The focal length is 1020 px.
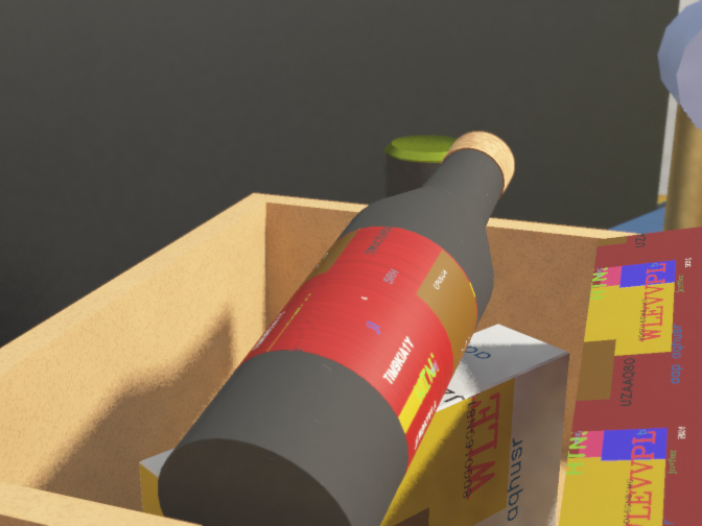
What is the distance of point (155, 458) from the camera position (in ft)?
1.106

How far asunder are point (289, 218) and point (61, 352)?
7.29 inches

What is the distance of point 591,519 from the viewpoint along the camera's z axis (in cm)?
29.8

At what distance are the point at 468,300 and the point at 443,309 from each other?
0.020 m

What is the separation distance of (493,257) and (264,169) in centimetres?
58.0

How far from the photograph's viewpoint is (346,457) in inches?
10.53

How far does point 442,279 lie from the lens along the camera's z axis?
337mm

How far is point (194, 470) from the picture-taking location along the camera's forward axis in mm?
272

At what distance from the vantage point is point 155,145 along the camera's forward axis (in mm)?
949

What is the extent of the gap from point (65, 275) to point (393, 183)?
42.7cm

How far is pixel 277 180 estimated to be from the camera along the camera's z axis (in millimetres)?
1069

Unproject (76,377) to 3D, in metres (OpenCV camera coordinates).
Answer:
(-0.104, 0.043, 0.386)

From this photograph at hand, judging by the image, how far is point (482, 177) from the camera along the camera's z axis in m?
0.419

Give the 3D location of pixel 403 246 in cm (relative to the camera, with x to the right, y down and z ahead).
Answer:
(1.8, -0.5, 34.0)

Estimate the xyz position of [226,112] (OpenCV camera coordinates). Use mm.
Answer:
(-122, -148, 999)

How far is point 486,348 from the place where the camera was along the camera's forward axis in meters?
0.421
